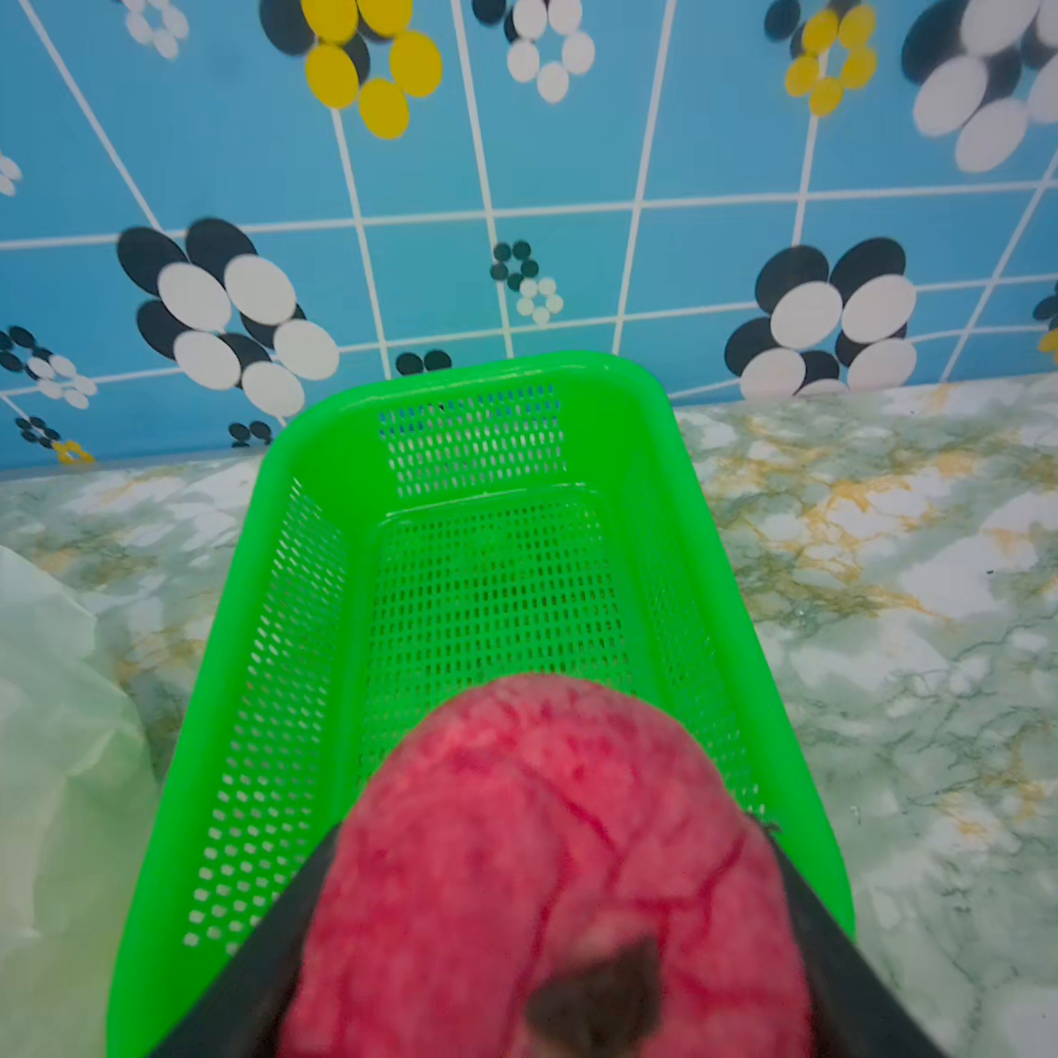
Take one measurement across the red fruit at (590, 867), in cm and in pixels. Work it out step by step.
Physical span: about 5.2 cm
Opposite edges: (331, 867), (776, 867)
Apparent span = 776 - 331 = 445 px
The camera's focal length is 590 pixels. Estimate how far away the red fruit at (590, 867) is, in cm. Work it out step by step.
Depth = focal length * physical span / apparent span = 590 * 5.2 / 445 = 6.9 cm
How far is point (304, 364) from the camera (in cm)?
52.5
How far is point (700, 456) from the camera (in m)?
0.467
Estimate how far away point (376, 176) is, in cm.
41.8
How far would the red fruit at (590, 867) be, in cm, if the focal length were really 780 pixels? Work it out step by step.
Depth = focal length * physical span / apparent span = 780 * 5.2 / 445 = 9.1 cm
